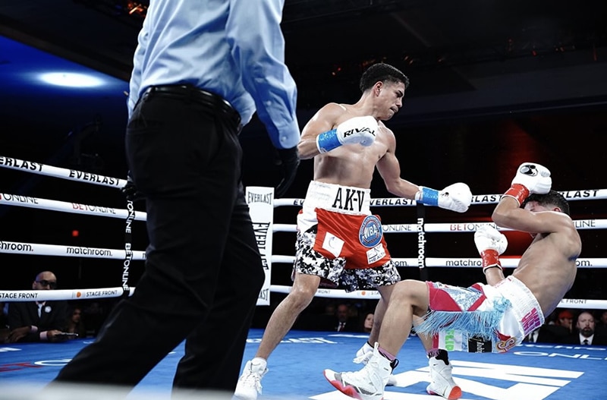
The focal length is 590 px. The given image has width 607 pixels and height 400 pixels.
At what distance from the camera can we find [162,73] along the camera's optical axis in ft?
3.66

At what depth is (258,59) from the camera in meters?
1.07

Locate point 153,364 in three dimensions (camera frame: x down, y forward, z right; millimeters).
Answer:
(273, 984, -248)

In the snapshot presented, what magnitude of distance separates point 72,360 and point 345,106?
2.10 metres

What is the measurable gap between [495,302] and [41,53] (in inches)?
246

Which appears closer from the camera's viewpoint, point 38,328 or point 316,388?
point 316,388

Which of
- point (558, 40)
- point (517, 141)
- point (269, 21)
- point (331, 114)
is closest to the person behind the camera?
point (269, 21)

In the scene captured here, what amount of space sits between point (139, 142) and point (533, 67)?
758cm

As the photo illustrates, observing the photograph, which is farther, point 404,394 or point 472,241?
point 472,241

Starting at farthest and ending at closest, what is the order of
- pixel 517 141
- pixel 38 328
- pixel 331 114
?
1. pixel 517 141
2. pixel 38 328
3. pixel 331 114

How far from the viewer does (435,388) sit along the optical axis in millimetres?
2121

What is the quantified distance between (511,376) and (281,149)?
5.69 ft

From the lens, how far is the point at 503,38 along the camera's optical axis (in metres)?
7.18

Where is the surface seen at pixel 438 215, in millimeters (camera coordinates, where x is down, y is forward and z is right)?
(271, 10117, 2307)

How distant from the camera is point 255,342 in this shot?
3.44 m

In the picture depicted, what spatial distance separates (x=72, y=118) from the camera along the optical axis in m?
9.55

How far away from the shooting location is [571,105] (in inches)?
284

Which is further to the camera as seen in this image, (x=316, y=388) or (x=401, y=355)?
(x=401, y=355)

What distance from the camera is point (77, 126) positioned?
8898 millimetres

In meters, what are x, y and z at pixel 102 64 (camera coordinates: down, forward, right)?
(-1.64, 7.22, -2.44)

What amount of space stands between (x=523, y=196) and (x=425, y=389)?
83cm

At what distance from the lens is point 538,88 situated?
7641 mm

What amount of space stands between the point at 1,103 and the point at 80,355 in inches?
358
